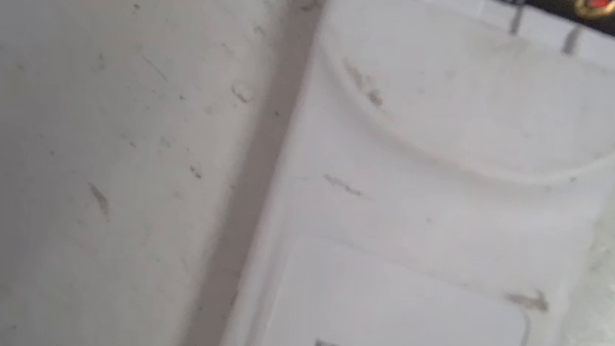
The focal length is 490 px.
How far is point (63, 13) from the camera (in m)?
0.099
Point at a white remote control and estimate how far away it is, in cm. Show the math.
Position in the image: (403, 223)
Opposite edges: (273, 172), (582, 271)
Size in the image = sqrt((582 - 273)**2 + (271 - 172)**2) = 324 px
True size ~ 5.5 cm
Depth = focal length * true size / size in the image = 490 * 5.5 / 324 = 8.3 cm
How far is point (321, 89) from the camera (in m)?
0.086
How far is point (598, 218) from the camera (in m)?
0.085
